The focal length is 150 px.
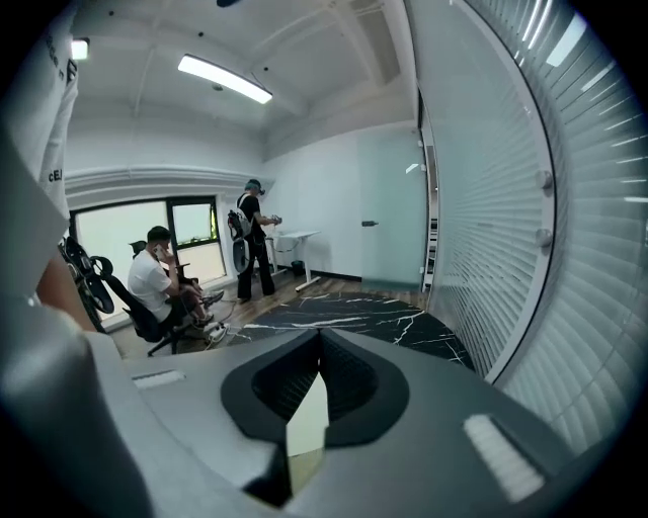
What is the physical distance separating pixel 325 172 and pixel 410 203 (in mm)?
1317

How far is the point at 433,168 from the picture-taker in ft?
4.943

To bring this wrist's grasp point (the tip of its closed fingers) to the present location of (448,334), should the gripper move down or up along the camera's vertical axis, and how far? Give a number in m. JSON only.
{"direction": "down", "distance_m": 0.190}

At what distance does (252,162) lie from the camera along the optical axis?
2607 millimetres

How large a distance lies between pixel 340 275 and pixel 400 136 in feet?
7.081

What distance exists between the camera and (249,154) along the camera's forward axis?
2.514 meters

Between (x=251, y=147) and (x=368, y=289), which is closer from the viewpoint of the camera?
(x=368, y=289)

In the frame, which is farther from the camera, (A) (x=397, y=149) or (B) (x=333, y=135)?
(B) (x=333, y=135)

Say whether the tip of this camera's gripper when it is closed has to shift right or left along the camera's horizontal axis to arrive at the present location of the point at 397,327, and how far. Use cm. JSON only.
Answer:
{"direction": "right", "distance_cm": 25.4}

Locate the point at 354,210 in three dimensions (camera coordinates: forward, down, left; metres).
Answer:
(2.088, -0.647, -0.459)

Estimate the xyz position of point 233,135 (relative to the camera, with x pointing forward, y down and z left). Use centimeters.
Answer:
(212.2, -221.8, 161.7)

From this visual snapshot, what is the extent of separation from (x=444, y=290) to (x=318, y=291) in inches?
63.04

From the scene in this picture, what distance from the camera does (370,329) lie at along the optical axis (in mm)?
461

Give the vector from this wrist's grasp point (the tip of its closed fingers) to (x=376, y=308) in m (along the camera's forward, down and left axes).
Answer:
(0.467, 0.151, -0.220)

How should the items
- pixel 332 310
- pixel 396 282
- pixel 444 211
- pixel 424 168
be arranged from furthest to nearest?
pixel 396 282 > pixel 424 168 > pixel 444 211 > pixel 332 310

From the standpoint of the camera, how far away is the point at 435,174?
151.4 centimetres

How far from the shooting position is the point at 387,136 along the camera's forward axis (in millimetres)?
1568

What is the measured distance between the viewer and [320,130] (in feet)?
6.769

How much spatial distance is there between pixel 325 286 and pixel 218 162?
108.13 inches

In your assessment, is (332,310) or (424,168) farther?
(424,168)

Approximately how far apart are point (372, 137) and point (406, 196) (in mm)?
912

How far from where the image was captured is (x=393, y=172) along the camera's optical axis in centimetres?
166.3

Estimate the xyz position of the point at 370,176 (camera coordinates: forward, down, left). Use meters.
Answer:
(1.800, -1.036, -0.616)

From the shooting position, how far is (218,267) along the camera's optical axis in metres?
2.648

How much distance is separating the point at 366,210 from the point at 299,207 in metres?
1.182

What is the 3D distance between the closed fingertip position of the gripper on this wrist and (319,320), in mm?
461

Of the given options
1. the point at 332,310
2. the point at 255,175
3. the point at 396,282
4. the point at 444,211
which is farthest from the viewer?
the point at 255,175
